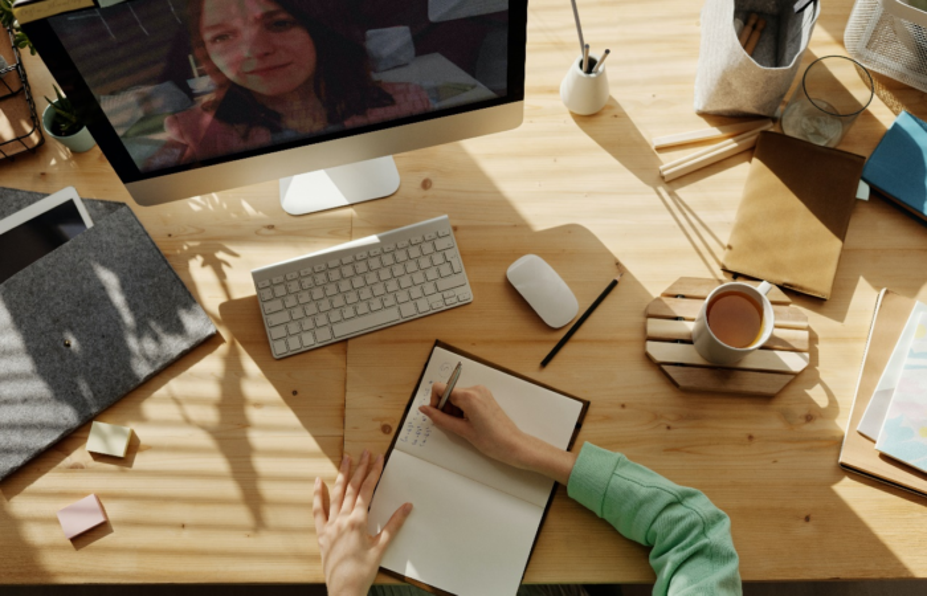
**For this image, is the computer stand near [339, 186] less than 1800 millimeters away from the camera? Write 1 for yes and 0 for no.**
1

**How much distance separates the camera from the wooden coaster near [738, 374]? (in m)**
approximately 1.00 meters

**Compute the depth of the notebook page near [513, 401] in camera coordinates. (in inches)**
approximately 39 inches

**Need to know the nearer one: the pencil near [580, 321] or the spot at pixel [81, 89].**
the spot at pixel [81, 89]

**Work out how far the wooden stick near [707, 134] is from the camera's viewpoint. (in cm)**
approximately 113 centimeters

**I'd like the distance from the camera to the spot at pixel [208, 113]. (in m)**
approximately 0.91 meters

